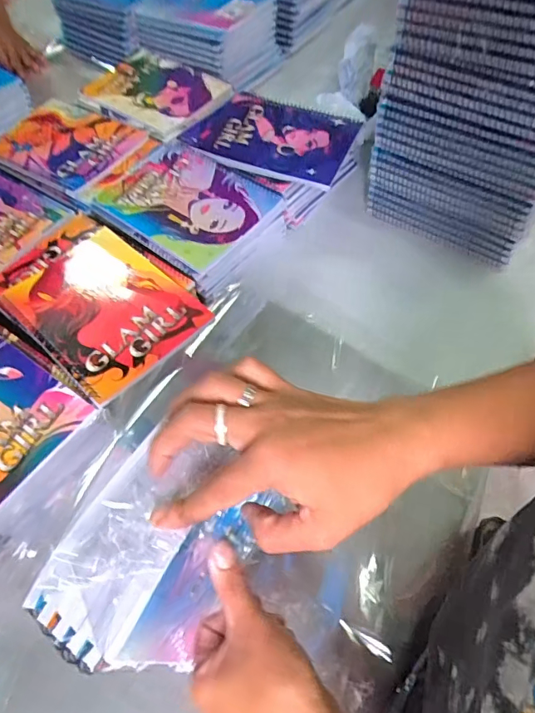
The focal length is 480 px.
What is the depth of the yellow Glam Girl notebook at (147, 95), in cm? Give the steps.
Edges: (80, 99), (232, 90)
Real size: about 23.6 cm
Size in the image = sqrt((232 - 80)^2 + (99 - 90)^2) = 152 px
Depth = focal length * real size / size in the image = 480 * 23.6 / 152 = 74.5 cm
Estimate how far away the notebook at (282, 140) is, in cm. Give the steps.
Edges: (187, 129), (340, 168)
Real size: about 21.7 cm
Size in the image = sqrt((340 - 187)^2 + (168 - 129)^2) = 158 px
Depth = focal length * real size / size in the image = 480 * 21.7 / 158 = 65.9 cm
